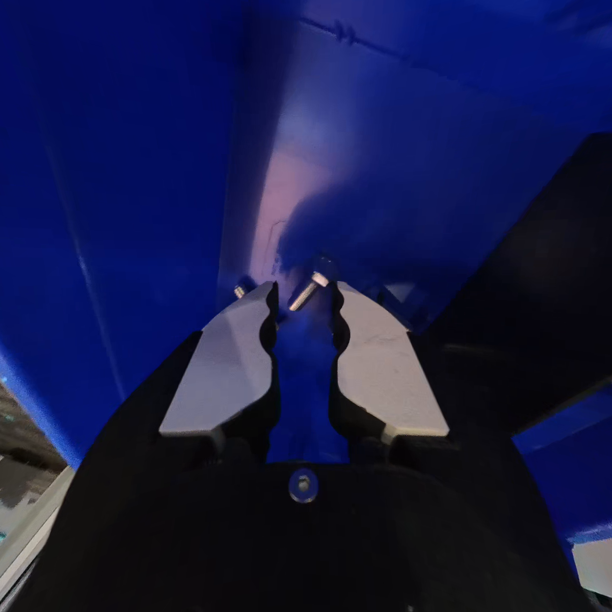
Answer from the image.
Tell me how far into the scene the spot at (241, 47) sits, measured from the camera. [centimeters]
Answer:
10
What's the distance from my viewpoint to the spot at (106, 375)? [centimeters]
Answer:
10
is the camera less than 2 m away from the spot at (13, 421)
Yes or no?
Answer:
No
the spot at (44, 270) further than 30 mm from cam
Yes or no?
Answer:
Yes
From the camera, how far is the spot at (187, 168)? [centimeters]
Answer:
10
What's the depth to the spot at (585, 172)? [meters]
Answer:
0.09
